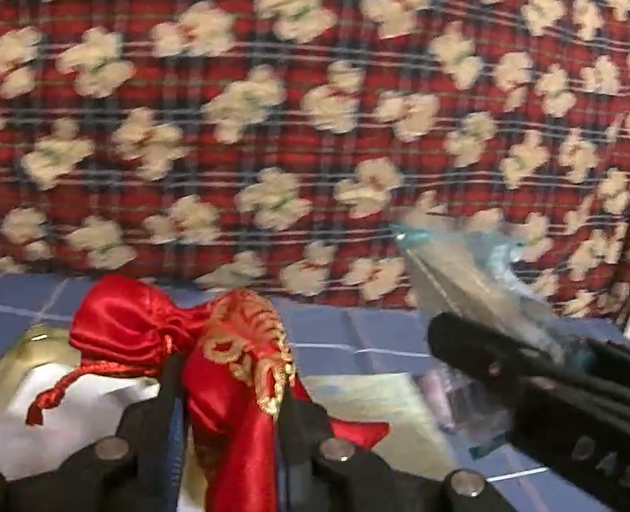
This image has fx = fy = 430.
Find the depth of the red satin pouch located at 237,411. Use centimetres.
Answer: about 9.3 centimeters
Find the depth of the spot at pixel 386,49. Use centimetres.
Answer: about 42.2 centimeters
Find the depth of the spot at pixel 552,493. Use centimetres.
Answer: about 28.2 centimeters
Find the depth of the red plaid blanket located at 203,26. Use centimetres.
Answer: about 36.7 centimeters
Find the depth of the spot at pixel 521,421. Use centimetres.
Answer: about 9.7 centimeters
